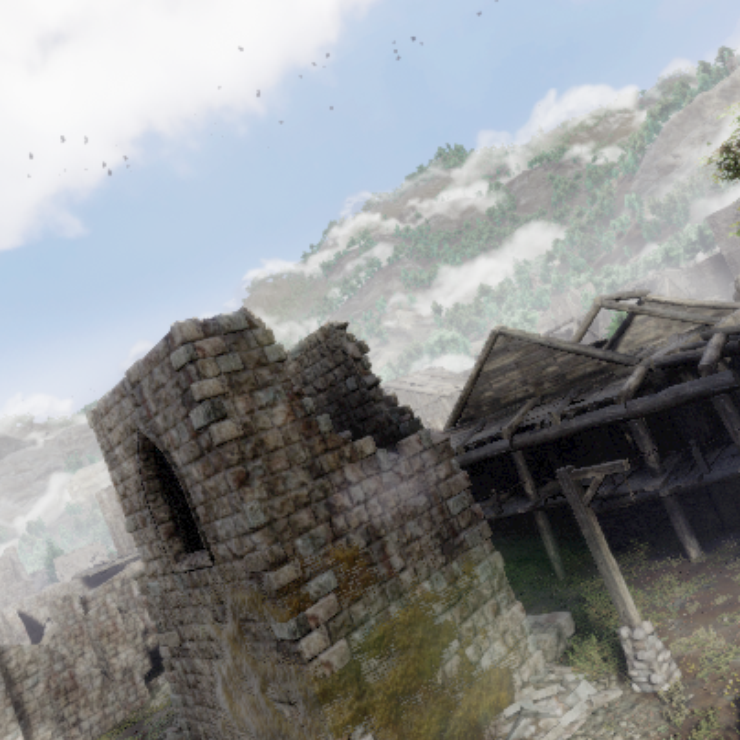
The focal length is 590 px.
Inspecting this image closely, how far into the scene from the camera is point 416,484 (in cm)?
1336

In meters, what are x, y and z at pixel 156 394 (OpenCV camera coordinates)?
(-4.47, 0.56, 11.90)

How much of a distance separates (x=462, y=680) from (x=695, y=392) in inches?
399

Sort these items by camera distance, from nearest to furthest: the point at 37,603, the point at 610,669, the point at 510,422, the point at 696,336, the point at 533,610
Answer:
the point at 610,669, the point at 533,610, the point at 510,422, the point at 696,336, the point at 37,603

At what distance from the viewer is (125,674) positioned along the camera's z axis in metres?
26.6

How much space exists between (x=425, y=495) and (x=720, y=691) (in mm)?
6652

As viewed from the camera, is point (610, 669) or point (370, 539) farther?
point (610, 669)

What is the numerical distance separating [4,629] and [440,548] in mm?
40748

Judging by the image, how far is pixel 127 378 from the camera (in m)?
12.7

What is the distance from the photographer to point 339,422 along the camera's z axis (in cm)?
1666

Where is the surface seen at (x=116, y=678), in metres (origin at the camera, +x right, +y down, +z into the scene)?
(-11.99, 14.60, 26.28)

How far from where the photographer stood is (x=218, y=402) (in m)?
10.7

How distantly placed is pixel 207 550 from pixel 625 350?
94.6 ft

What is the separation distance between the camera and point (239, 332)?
1164 centimetres

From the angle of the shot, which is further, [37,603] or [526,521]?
[37,603]

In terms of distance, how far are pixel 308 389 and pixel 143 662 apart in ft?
81.8

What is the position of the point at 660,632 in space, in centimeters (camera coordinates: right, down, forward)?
(696, 641, 1438)

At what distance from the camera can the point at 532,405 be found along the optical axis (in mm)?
22223

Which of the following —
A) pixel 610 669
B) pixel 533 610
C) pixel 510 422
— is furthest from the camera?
pixel 510 422

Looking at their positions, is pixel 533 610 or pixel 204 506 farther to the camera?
pixel 533 610

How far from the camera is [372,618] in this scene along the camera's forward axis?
37.2 feet

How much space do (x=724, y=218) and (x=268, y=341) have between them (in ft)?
253

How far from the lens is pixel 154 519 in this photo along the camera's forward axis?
13.2m
